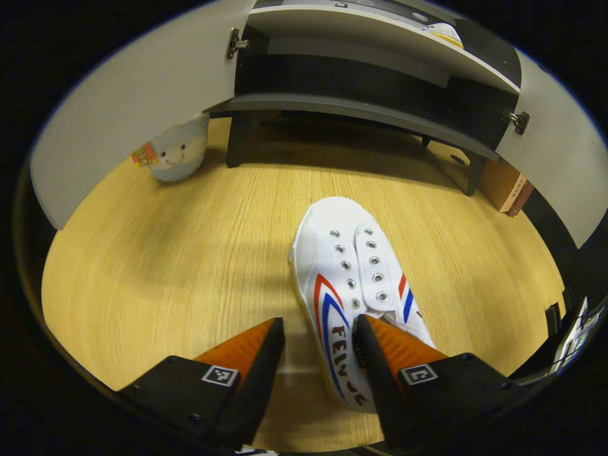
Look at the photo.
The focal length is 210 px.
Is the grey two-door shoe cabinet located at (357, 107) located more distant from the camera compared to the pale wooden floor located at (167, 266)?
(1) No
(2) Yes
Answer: (2) Yes
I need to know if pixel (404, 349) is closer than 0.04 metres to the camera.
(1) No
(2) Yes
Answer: (1) No
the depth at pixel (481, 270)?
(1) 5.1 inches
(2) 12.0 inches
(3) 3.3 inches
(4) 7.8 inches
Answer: (4) 7.8 inches
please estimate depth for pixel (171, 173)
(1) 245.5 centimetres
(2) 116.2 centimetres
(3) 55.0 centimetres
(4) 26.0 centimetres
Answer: (4) 26.0 centimetres
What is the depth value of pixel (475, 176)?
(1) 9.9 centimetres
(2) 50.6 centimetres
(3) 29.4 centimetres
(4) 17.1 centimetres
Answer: (3) 29.4 centimetres
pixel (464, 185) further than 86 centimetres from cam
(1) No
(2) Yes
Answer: (1) No
